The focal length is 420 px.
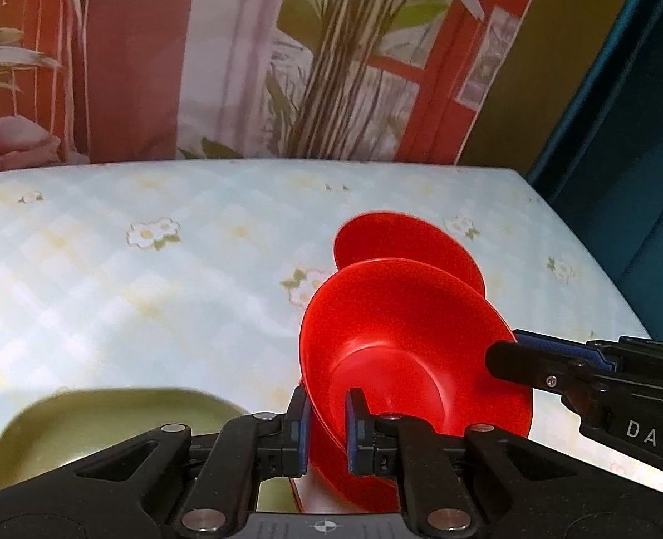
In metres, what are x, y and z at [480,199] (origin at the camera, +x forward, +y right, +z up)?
(0.511, 0.193, 0.093)

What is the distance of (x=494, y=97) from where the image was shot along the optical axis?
0.539 metres

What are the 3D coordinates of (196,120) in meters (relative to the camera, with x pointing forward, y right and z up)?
(0.455, -0.160, 0.180)

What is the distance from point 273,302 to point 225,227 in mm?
89

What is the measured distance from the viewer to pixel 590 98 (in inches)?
23.13

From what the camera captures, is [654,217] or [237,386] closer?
[237,386]

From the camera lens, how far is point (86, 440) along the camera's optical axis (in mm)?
177

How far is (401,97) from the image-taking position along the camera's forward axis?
0.491 meters

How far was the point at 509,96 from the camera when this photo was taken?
554 millimetres

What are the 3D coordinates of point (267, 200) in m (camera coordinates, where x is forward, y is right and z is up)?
(0.393, -0.061, 0.066)

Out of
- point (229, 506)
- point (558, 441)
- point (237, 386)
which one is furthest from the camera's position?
point (558, 441)

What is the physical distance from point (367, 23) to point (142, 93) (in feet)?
0.866

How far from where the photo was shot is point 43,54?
32.0 centimetres

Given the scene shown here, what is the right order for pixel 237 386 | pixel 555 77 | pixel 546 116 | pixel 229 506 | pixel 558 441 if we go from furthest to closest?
pixel 546 116, pixel 555 77, pixel 558 441, pixel 237 386, pixel 229 506

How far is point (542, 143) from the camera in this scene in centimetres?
69.2

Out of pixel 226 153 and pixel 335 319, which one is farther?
pixel 226 153

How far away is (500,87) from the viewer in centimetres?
53.1

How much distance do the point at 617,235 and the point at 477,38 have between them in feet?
1.064

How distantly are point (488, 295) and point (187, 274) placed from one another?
0.268m

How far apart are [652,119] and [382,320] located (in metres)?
0.523

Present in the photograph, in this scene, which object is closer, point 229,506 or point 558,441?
point 229,506

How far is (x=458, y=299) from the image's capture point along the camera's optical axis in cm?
20.4

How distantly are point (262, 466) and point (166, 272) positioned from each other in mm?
237
